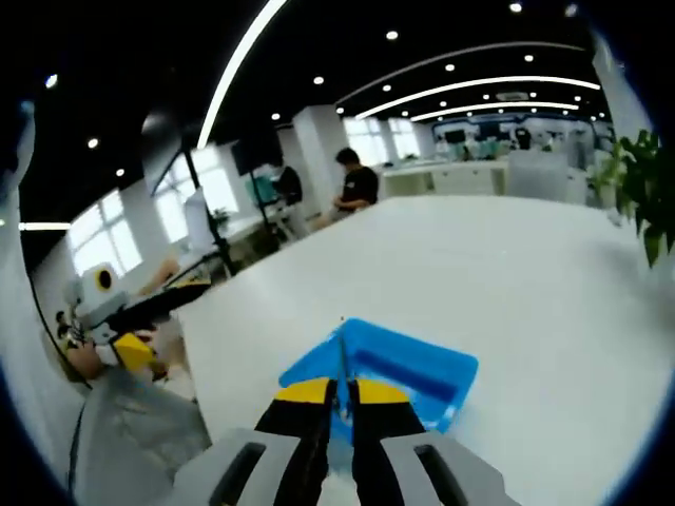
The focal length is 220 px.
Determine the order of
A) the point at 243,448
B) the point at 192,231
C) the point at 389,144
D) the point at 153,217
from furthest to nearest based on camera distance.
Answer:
the point at 389,144 → the point at 153,217 → the point at 192,231 → the point at 243,448

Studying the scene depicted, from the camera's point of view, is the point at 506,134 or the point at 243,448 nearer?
the point at 243,448

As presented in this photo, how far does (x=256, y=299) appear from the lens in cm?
51.5

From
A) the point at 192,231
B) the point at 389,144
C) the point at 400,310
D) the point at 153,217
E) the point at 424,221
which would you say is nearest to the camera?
the point at 400,310

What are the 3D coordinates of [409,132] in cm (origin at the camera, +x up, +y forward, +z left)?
(382.3, 514.4, -193.1)

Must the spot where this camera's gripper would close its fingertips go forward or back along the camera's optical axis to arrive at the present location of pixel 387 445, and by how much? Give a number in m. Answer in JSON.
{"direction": "back", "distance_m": 0.078}

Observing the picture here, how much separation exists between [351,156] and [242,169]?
1.02 m

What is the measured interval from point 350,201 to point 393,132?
4433 millimetres

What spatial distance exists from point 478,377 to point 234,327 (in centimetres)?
44.2

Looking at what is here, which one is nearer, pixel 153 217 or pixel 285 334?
pixel 285 334

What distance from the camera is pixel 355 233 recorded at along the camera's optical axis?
0.77 meters

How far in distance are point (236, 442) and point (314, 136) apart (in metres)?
3.94

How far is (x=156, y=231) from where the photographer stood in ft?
9.00

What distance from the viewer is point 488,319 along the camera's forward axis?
0.841ft

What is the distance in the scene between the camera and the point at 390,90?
10.648 ft

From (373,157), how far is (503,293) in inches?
208.35

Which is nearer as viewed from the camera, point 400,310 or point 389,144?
point 400,310

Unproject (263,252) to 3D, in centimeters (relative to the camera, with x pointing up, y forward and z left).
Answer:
(20.9, 257.4, 92.5)

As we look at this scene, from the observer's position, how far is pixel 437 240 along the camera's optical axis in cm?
52.9

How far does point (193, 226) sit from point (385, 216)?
807 mm

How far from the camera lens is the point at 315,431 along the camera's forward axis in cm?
5.7

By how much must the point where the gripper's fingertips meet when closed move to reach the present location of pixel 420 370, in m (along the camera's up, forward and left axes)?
(-0.047, 0.088, -0.082)

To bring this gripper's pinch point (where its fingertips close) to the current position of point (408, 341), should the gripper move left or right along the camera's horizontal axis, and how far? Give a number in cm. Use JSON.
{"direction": "right", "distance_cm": 6.6}

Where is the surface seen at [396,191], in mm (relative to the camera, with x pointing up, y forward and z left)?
(1239, 3299, -881)

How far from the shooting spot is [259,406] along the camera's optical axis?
0.23 m

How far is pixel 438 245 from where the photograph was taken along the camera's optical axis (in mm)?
510

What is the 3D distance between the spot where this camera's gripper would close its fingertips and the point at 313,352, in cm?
11.9
